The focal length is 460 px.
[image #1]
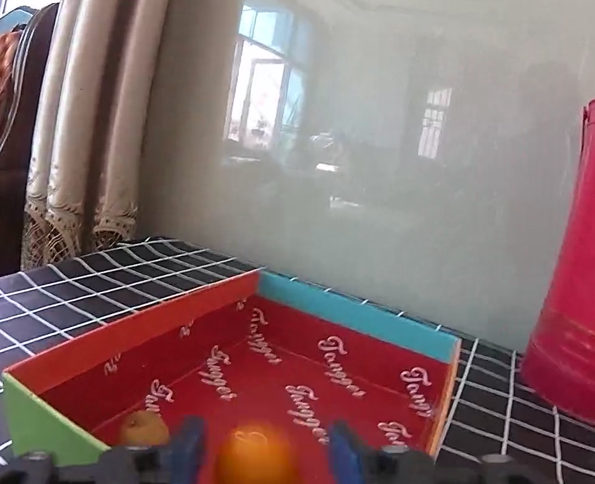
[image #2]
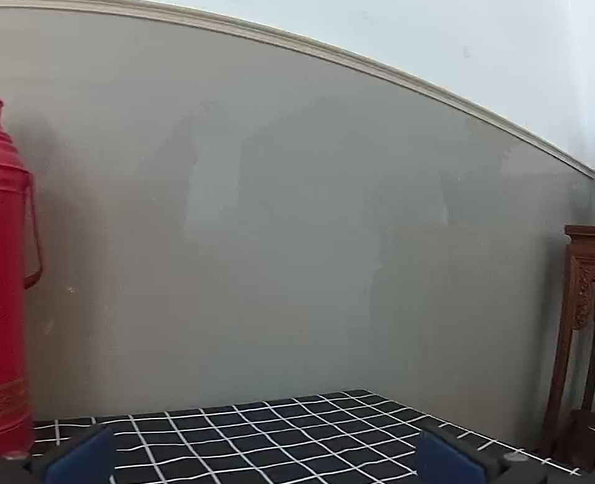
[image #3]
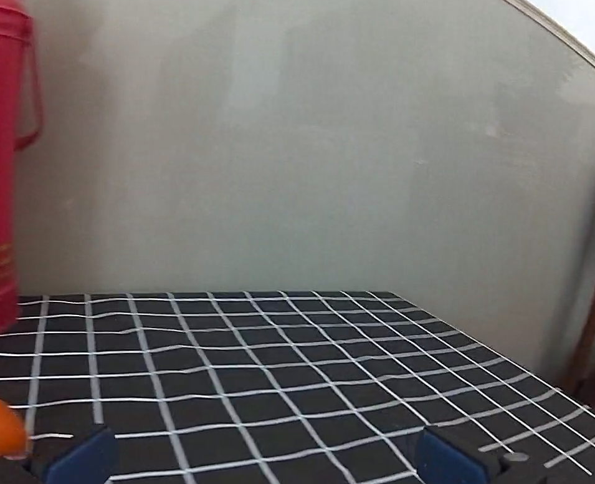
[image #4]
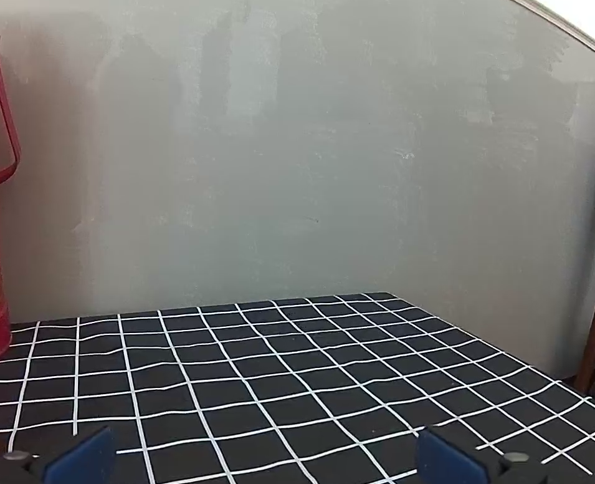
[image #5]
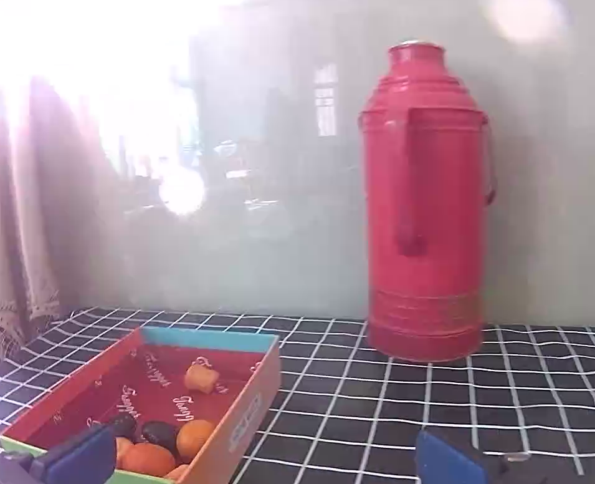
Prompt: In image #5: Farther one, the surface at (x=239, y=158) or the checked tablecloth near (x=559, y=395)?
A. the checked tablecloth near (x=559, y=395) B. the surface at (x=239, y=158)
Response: B.

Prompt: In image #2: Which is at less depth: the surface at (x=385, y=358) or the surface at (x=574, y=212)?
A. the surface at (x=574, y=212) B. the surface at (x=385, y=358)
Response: B.

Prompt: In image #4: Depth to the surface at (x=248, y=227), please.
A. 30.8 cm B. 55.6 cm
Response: B.

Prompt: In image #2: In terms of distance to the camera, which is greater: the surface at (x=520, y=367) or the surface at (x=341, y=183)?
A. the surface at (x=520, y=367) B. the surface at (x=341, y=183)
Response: A.

